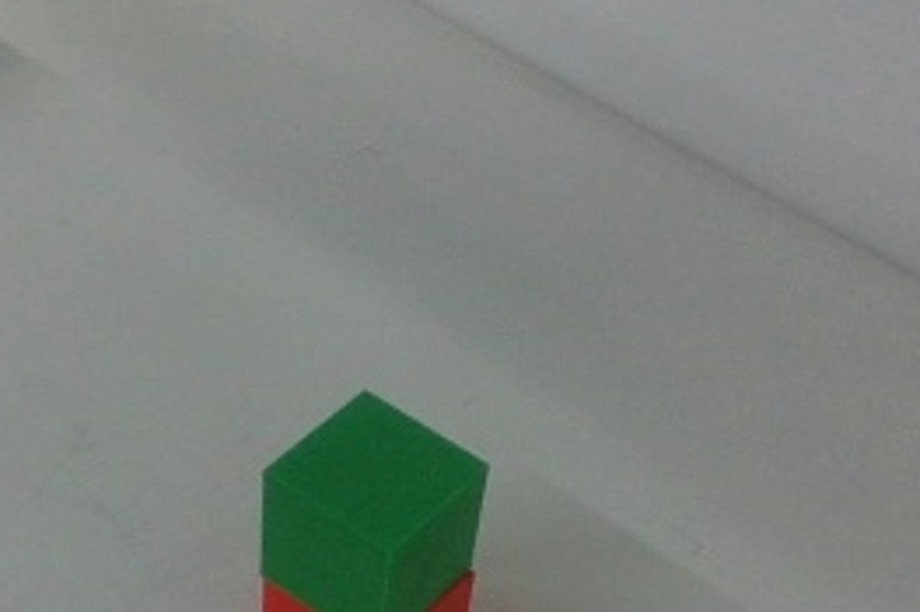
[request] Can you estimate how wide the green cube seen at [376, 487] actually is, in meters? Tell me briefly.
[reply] Width-wise, the green cube seen at [376, 487] comes in at 0.068m.
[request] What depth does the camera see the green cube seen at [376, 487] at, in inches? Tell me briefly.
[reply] The estimated depth of the green cube seen at [376, 487] from the camera is 18.5in.
